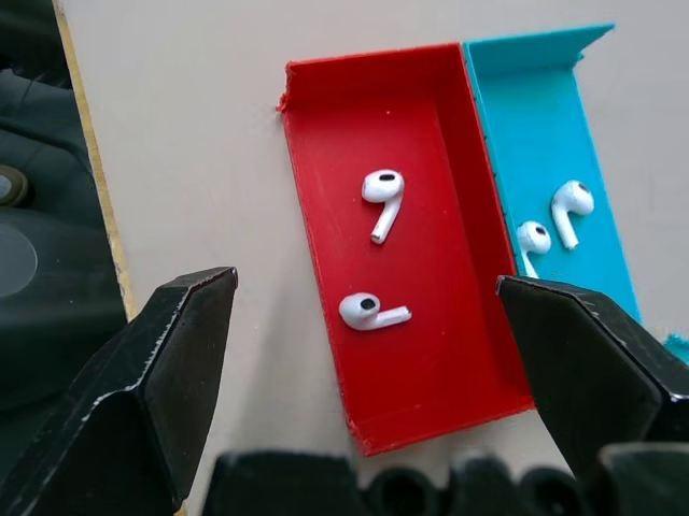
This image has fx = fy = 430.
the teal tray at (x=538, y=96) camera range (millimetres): 200
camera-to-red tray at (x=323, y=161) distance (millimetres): 183
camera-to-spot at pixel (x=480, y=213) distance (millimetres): 175
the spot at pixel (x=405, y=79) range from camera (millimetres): 176
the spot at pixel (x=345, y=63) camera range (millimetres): 159
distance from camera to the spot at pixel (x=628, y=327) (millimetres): 68
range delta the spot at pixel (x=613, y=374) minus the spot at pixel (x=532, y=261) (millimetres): -125
